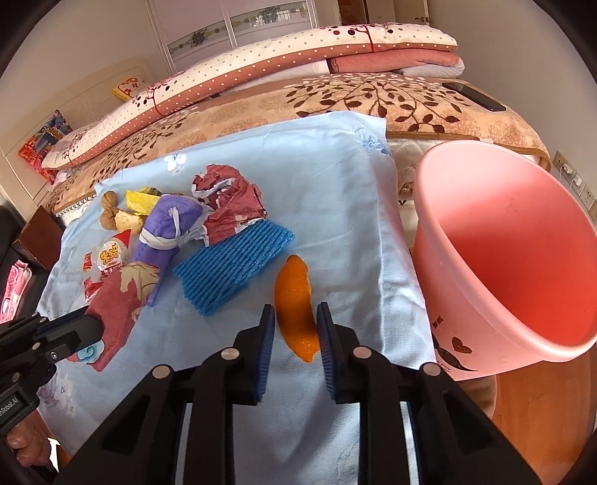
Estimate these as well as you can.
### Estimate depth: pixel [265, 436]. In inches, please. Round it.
4in or so.

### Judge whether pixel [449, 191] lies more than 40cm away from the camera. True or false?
False.

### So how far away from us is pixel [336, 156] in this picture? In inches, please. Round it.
9in from the camera.

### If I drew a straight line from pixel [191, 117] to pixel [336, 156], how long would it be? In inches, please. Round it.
approx 16in

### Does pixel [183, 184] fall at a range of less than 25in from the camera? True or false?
True.

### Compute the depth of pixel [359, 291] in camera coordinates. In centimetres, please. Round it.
Estimated at 13cm.

